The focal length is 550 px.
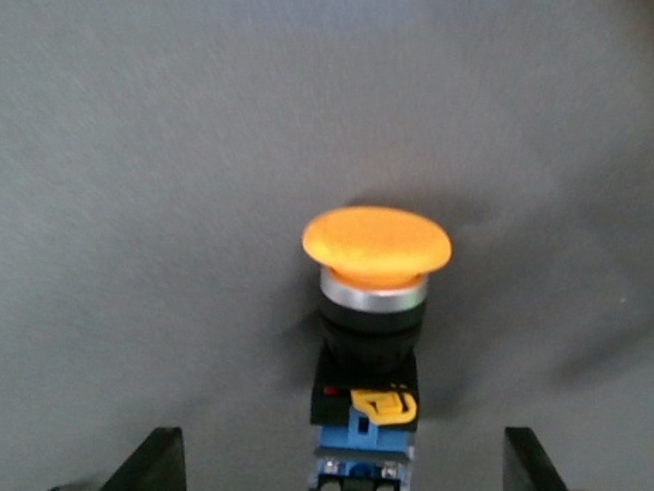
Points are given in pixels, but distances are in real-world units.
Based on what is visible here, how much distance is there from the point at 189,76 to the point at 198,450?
0.125 meters

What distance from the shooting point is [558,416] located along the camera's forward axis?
0.177 meters

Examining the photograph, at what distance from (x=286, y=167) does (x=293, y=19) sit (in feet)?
0.128

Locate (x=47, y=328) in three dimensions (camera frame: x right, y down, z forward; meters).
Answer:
(-0.089, 0.027, 0.181)

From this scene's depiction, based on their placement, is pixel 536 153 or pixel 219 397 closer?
pixel 536 153

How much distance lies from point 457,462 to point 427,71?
130 millimetres

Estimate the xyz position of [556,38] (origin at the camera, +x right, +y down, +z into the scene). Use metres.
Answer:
(0.060, -0.054, 0.138)

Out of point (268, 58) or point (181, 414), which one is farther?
point (181, 414)

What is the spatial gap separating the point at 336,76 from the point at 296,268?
0.057 m

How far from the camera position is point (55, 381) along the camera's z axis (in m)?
0.187

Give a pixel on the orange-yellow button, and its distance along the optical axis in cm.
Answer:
[365, 339], 14.0 cm

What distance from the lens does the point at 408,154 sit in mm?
152

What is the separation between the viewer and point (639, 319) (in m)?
0.163

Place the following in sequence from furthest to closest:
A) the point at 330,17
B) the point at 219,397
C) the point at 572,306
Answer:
1. the point at 219,397
2. the point at 572,306
3. the point at 330,17

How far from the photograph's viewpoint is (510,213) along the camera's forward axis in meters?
0.155

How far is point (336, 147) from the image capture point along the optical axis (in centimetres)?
15.3

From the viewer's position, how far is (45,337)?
18.2cm

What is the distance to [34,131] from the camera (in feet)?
0.522
